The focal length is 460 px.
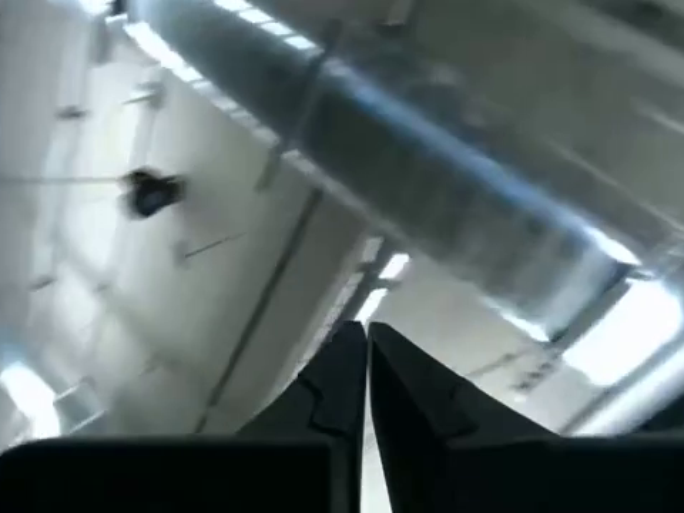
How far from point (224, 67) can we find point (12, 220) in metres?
1.695

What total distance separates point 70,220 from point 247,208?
42.82 inches

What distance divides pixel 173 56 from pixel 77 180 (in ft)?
2.915

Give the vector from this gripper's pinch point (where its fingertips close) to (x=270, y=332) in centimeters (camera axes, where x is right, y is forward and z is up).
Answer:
(-32.0, 187.7, -31.0)

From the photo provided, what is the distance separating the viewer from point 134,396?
8.126 ft

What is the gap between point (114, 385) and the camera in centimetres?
251.4

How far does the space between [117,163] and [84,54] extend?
471 mm

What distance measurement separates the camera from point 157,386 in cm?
238.2

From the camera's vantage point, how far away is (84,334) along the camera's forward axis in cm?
249.2

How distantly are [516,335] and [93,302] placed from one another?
2108mm

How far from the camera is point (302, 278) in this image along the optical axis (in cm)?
183.5

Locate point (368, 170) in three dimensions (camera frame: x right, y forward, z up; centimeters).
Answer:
(8.1, 146.8, 27.3)

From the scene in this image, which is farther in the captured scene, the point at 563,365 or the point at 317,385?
the point at 563,365

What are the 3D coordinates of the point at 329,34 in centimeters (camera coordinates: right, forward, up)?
(-4.0, 142.9, 68.7)

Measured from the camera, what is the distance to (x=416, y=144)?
1.380 m

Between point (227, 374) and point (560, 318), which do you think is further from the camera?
point (227, 374)

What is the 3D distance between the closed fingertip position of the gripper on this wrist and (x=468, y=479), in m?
0.060

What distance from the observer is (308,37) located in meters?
1.459

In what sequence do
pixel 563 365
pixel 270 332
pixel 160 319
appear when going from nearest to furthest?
pixel 563 365 < pixel 270 332 < pixel 160 319

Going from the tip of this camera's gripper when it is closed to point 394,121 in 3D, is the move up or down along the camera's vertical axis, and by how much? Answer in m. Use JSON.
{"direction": "up", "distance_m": 0.425}

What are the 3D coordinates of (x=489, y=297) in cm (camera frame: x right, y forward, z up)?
(43.1, 136.8, -11.9)

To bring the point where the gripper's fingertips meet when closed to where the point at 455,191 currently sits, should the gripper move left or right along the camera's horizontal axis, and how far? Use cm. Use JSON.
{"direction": "right", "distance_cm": 32.1}

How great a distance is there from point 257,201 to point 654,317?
1337 mm

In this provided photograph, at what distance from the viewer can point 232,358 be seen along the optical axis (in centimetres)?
211.8

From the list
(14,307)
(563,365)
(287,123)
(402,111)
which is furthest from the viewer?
(14,307)

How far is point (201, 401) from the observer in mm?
2282

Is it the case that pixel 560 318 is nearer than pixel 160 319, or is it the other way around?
pixel 560 318
